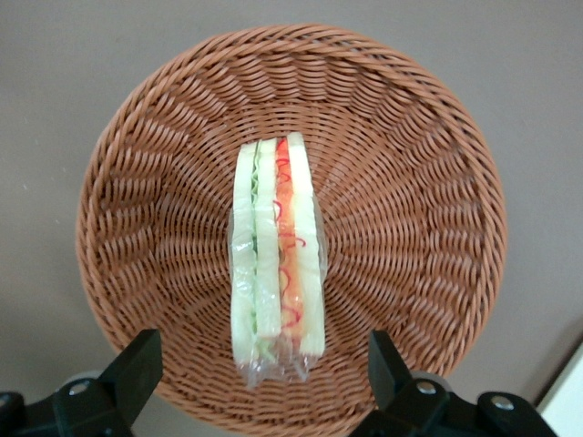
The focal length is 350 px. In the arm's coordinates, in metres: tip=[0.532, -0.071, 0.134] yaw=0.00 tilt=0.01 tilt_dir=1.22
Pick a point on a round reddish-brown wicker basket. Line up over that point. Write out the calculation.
Round reddish-brown wicker basket: at (407, 182)
Going straight down, the gripper lands at: (269, 324)
Gap right in the picture ≈ 0.102 m
Gap up in the picture ≈ 0.064 m
Picture right, in the arm's axes = (cos(yaw), sin(yaw)) = (cos(0.00), sin(0.00)) = (1.000, 0.000)
Picture up, in the arm's axes = (-sin(yaw), cos(yaw)) = (0.000, 1.000)
Move = gap right × picture right + gap up × picture up = 0.102 × (1.000, 0.000) + 0.064 × (0.000, 1.000) = (0.102, 0.064) m
New position = tip + move = (0.532, -0.071) + (0.102, 0.064) = (0.634, -0.007) m
Distance to move = √(0.102² + 0.064²) = 0.120 m
Lined up to begin with (within 0.02 m)? 0.120 ≥ 0.02, so no
